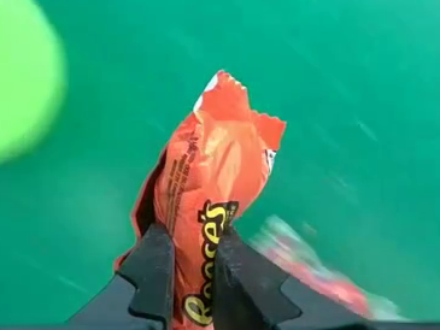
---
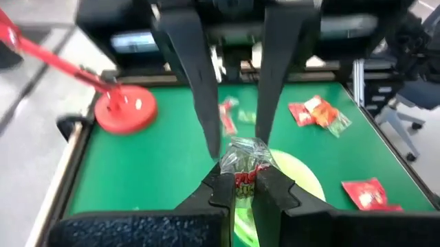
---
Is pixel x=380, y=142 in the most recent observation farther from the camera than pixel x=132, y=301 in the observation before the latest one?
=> yes
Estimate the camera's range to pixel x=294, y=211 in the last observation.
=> 57 millimetres
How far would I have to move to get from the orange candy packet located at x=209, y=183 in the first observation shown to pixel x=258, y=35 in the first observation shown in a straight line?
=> 151 millimetres
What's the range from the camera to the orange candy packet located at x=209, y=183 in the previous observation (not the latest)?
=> 101 millimetres
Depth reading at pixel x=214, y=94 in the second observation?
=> 122 millimetres
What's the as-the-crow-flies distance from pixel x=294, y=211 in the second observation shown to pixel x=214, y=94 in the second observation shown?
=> 80 millimetres
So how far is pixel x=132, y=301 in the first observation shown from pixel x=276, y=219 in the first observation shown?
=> 160 millimetres
